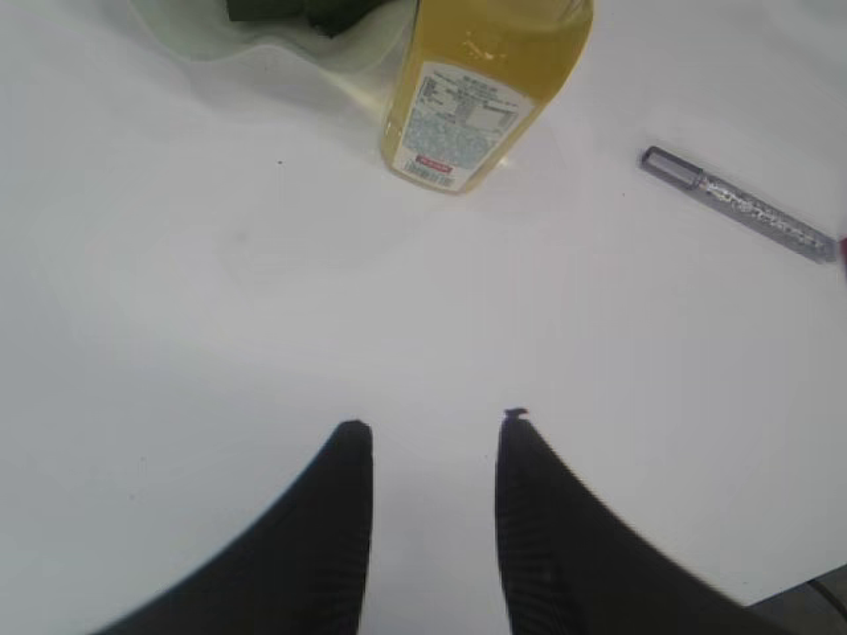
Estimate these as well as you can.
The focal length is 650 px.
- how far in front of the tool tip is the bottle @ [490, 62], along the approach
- 13 cm.
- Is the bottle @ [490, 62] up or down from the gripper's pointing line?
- Up.
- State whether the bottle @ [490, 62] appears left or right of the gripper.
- Right.
